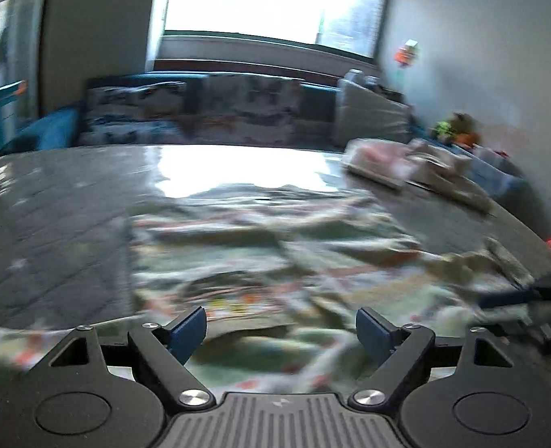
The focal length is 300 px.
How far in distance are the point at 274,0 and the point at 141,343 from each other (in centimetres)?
289.4

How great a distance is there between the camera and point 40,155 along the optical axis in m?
0.46

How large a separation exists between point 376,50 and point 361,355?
315.7 centimetres

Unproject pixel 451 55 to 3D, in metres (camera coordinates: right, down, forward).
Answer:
(1.303, -1.287, 1.711)

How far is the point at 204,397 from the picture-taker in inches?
2.33

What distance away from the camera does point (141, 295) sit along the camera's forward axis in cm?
22.7

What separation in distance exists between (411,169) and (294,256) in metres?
0.34

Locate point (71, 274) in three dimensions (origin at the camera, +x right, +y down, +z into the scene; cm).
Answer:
(-18.9, 4.4, 22.9)

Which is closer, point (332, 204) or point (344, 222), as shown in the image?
point (344, 222)

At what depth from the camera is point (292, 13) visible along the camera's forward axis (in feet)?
7.36

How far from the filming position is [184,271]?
0.850 feet

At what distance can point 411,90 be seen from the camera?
219.1 centimetres

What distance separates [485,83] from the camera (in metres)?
1.49

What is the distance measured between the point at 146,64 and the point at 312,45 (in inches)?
61.02

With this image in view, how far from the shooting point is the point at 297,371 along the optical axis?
0.568ft

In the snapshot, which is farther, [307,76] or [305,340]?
[307,76]

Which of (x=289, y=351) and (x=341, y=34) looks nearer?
(x=289, y=351)
